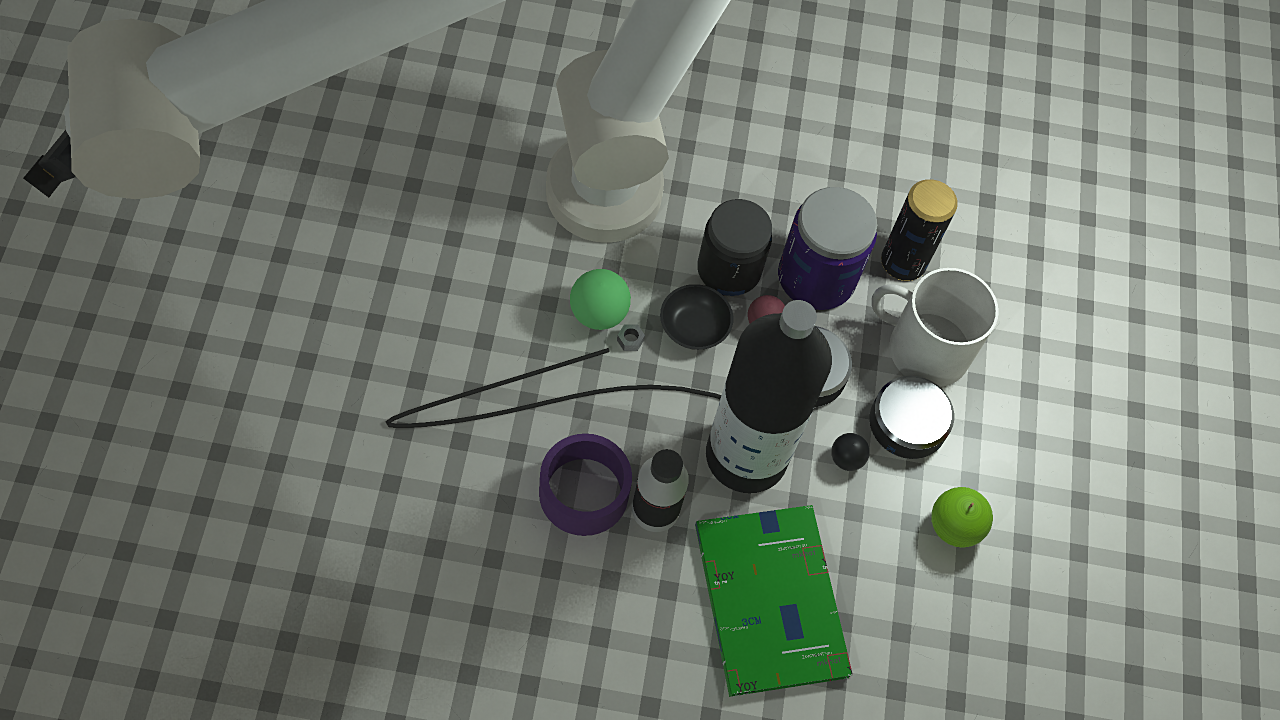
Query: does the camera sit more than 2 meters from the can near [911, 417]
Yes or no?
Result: no
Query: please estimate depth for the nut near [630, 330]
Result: approximately 1.6 meters
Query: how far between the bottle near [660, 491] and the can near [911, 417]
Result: approximately 0.3 meters
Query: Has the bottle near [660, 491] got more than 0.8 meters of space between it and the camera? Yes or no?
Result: yes
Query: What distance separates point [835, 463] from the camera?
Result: approximately 1.5 meters
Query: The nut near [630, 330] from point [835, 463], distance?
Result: approximately 0.3 meters
